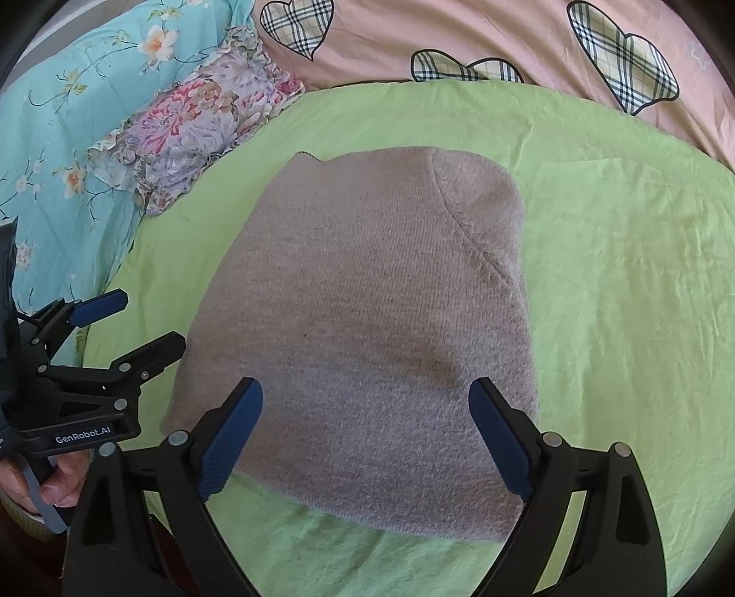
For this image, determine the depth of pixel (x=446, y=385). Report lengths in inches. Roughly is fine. About 5 in.
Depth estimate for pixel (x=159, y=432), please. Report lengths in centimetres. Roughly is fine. About 18 cm.
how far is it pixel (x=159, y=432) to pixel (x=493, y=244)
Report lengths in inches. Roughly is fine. About 12 in.
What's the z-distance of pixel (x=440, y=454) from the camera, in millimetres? About 116 mm.
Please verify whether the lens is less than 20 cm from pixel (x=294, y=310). Yes.
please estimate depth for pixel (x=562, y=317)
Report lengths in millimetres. About 167 mm.
